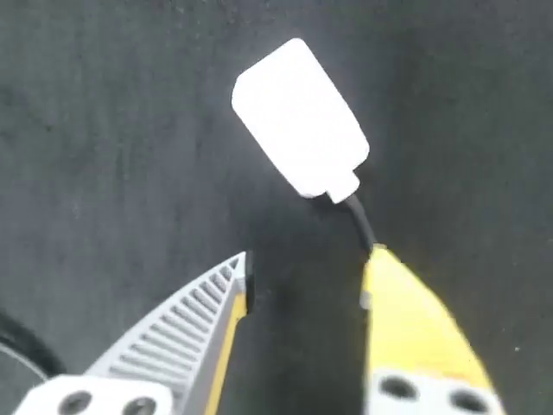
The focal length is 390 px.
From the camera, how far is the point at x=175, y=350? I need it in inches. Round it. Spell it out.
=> Three inches
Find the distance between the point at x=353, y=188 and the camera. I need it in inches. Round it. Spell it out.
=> Six inches
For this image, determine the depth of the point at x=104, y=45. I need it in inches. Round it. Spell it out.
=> Six inches
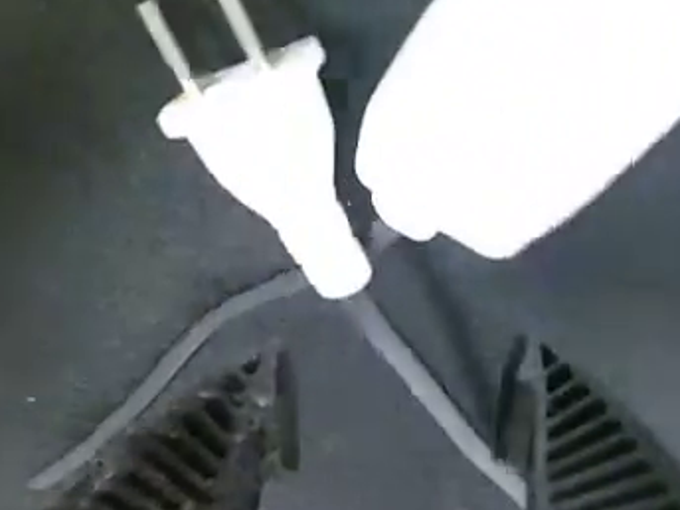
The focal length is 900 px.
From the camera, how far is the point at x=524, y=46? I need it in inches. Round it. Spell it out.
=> Five inches
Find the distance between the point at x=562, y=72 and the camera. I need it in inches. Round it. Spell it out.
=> Five inches
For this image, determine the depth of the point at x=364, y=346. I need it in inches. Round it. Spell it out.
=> Seven inches
